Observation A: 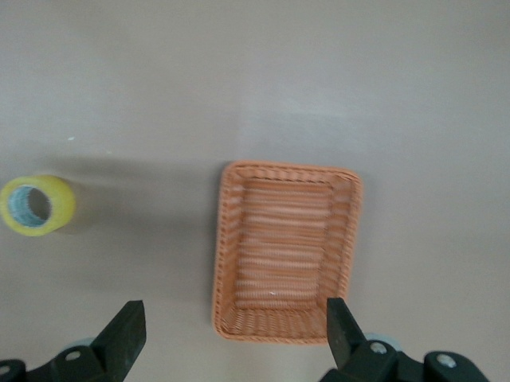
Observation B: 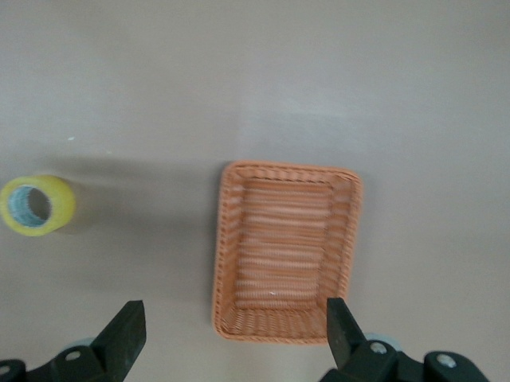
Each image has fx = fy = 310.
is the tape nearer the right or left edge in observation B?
left
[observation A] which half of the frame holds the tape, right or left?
left
